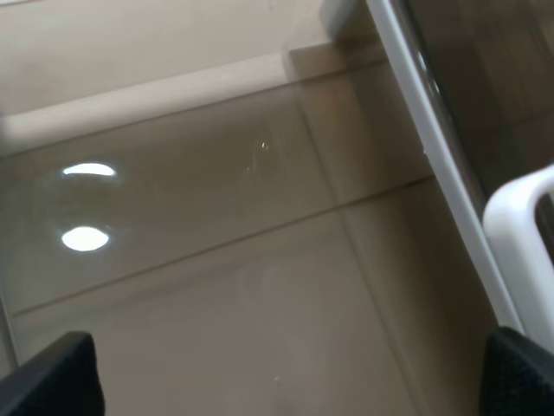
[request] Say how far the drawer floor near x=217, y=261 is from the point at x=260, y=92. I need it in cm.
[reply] 8.4 cm
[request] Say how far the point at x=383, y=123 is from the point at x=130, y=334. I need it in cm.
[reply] 15.6 cm
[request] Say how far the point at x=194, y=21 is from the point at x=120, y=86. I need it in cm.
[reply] 4.7 cm
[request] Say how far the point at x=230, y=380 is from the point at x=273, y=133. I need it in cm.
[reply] 11.5 cm
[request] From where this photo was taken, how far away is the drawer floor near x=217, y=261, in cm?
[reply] 24.0 cm
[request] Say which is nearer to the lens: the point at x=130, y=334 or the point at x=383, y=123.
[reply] the point at x=130, y=334
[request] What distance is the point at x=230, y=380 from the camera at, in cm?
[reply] 23.4 cm
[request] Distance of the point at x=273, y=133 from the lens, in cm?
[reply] 25.3 cm
